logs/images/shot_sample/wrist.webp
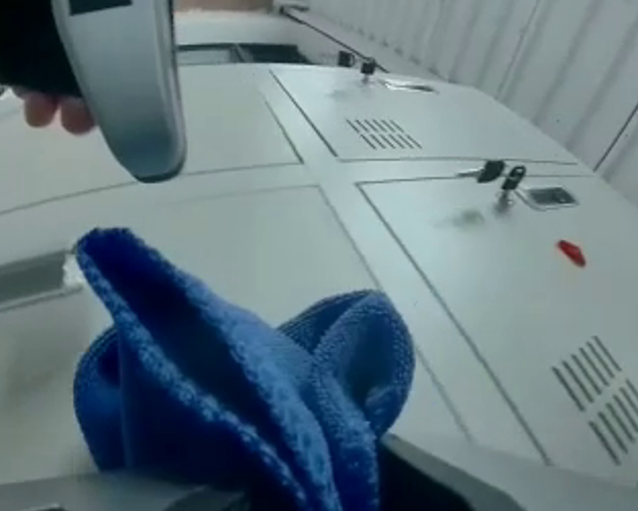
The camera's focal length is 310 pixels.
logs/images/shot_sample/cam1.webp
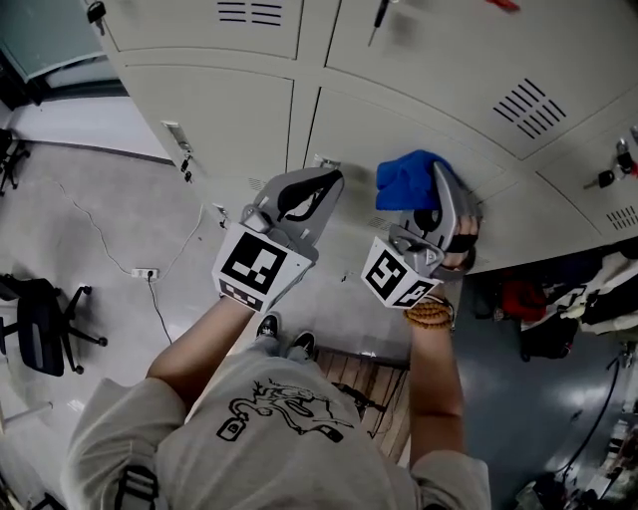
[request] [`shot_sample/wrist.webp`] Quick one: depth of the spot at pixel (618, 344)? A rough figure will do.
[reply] 15 centimetres.
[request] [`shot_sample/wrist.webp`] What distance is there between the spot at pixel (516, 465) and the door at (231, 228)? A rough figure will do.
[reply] 19 centimetres.
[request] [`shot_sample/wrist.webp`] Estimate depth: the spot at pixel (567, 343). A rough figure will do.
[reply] 15 centimetres.
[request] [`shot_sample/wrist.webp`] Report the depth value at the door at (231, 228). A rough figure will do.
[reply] 18 centimetres.
